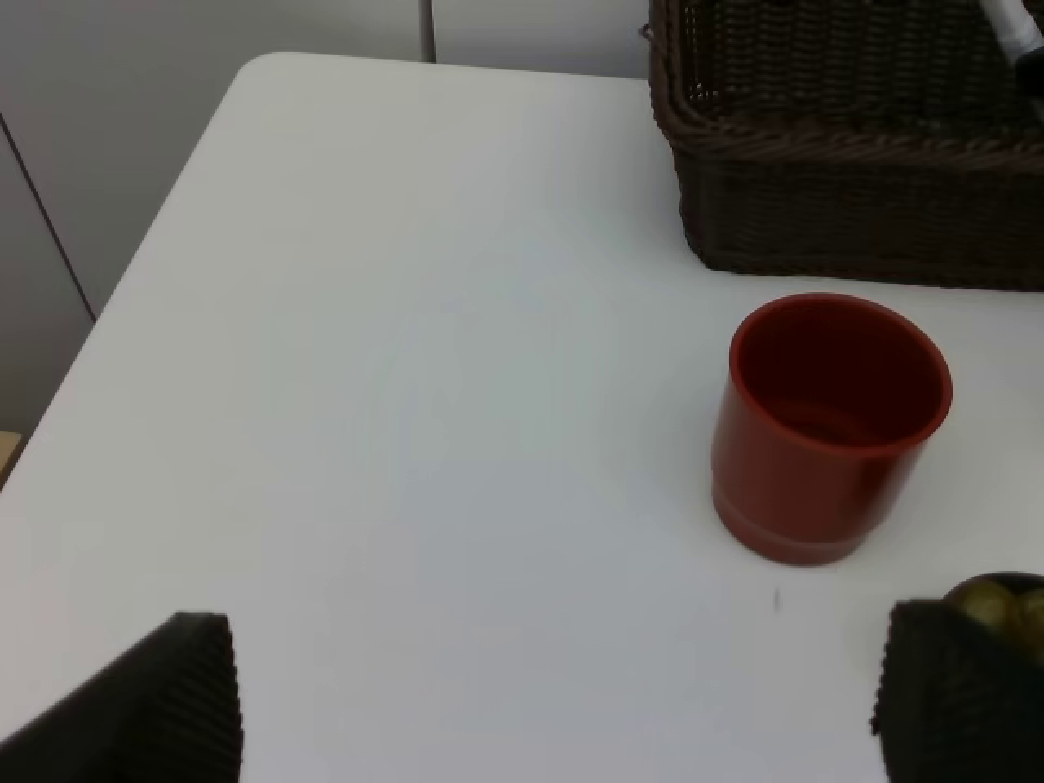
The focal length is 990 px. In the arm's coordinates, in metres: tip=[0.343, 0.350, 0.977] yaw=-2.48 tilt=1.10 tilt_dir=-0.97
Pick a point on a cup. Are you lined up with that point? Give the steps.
Cup: pixel (832, 423)
Spot straight below the gripper: below the picture
Gap right in the picture ≈ 0.156 m
Gap up in the picture ≈ 0.213 m
Picture right, in the arm's axes = (cos(yaw), sin(yaw)) = (cos(-2.48), sin(-2.48)) = (-0.789, -0.614)
Picture up, in the arm's axes = (-sin(yaw), cos(yaw)) = (0.614, -0.789)
Move = gap right × picture right + gap up × picture up = 0.156 × (-0.789, -0.614) + 0.213 × (0.614, -0.789) = (0.008, -0.264) m
New position = tip + move = (0.343, 0.350) + (0.008, -0.264) = (0.351, 0.086) m
Length of the move = √(0.008² + (-0.264)²) = 0.264 m
Lined up (within 0.02 m)? 0.264 ≥ 0.02, so no
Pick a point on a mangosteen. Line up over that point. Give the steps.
Mangosteen: pixel (1005, 606)
Spot straight below the gripper: below the picture
Gap right in the picture ≈ 0.183 m
Gap up in the picture ≈ 0.108 m
Picture right, in the arm's axes = (cos(yaw), sin(yaw)) = (cos(-2.48), sin(-2.48)) = (-0.789, -0.614)
Picture up, in the arm's axes = (-sin(yaw), cos(yaw)) = (0.614, -0.789)
Move = gap right × picture right + gap up × picture up = 0.183 × (-0.789, -0.614) + 0.108 × (0.614, -0.789) = (-0.078, -0.198) m
New position = tip + move = (0.343, 0.350) + (-0.078, -0.198) = (0.265, 0.152) m
Length of the move = √((-0.078)² + (-0.198)²) = 0.213 m
Lined up to begin with (within 0.02 m)? 0.213 ≥ 0.02, so no
